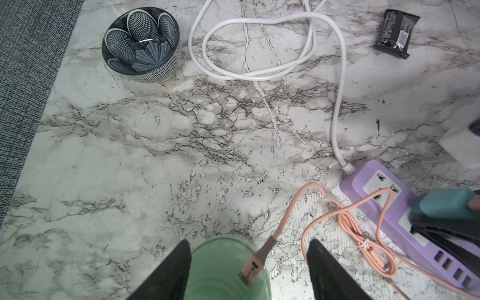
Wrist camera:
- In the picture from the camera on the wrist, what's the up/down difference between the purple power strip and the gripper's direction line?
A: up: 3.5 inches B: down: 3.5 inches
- B
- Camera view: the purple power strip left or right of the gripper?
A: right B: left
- A
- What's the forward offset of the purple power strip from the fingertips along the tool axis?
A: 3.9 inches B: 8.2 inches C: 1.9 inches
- C
